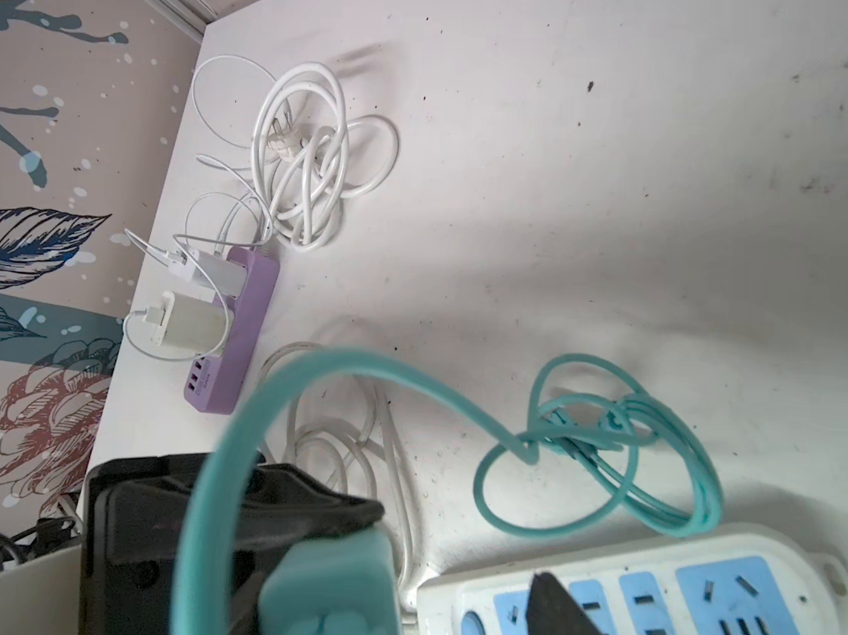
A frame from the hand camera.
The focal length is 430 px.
Prompt: For someone standing across from the camera and looking straight back at it, is the purple strip at (234, 332) to the left or right of the white power strip at (645, 608)?
Response: Right

Prompt: Rotate the picture so its left edge becomes the top. Is the white power strip at (645, 608) now above or below the purple strip at (234, 332)?
Response: Below

Prompt: Rebuilding this photo as paper cutout layers, should the white power strip at (645, 608) be placed in front of the purple strip at (234, 332)?
Response: Yes

